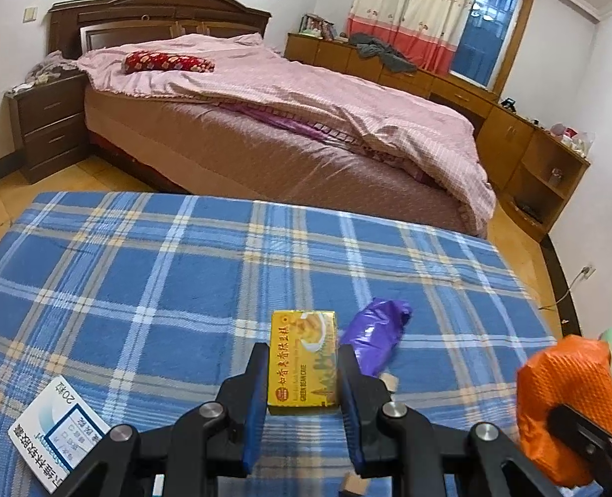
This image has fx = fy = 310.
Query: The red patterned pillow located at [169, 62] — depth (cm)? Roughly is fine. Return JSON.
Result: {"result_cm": 110}
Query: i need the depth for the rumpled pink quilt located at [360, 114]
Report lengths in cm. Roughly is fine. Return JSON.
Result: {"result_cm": 82}
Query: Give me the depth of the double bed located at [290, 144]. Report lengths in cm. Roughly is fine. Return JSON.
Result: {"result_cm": 82}
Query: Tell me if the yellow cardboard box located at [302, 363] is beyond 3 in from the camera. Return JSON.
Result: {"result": true}
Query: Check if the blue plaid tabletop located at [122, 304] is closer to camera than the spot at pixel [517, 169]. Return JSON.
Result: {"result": true}
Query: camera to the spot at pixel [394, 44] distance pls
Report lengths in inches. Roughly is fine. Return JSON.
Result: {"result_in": 106}
